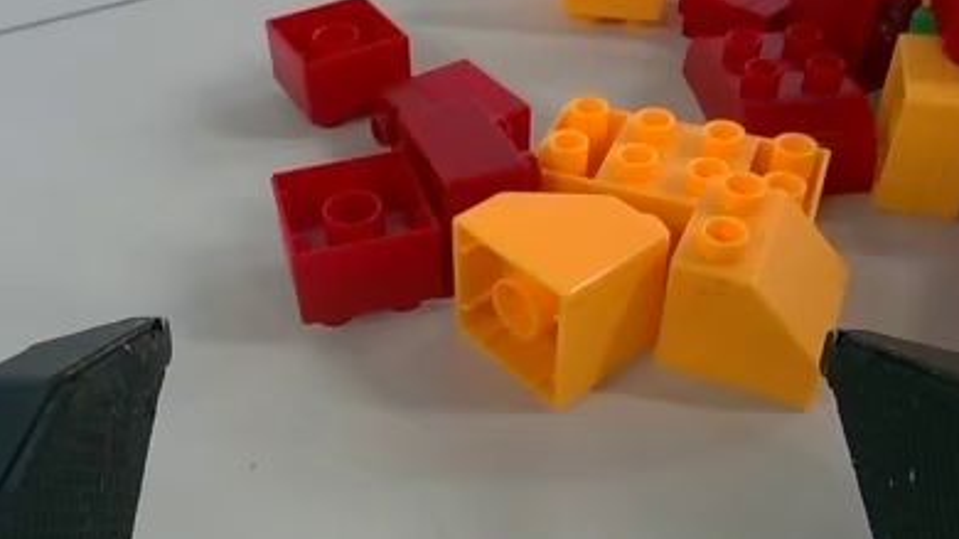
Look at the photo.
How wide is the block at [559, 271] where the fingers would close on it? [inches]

1.6 inches.

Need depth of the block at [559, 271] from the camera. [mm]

172 millimetres.

